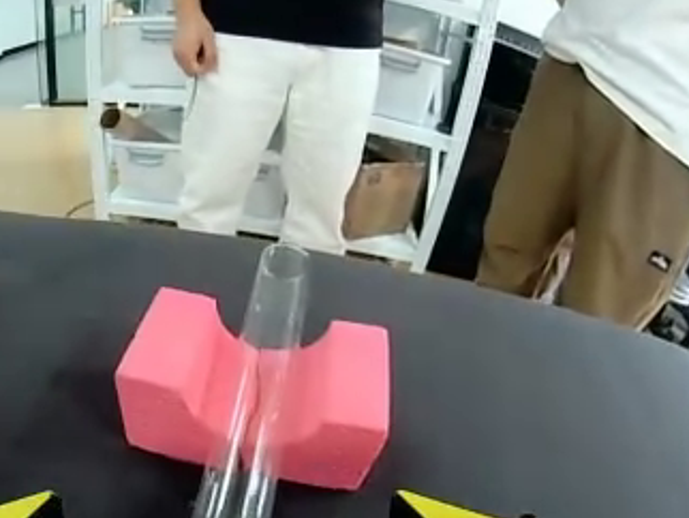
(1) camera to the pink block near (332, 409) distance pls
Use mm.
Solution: ~120 millimetres
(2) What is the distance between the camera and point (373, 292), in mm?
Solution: ~242 millimetres
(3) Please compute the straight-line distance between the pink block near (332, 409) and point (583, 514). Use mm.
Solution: ~129 millimetres
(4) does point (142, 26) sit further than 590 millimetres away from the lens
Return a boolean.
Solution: true
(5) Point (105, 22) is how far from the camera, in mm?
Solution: ~1124 millimetres
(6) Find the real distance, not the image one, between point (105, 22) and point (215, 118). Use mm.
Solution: ~679 millimetres
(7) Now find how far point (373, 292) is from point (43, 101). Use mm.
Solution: ~3704 millimetres
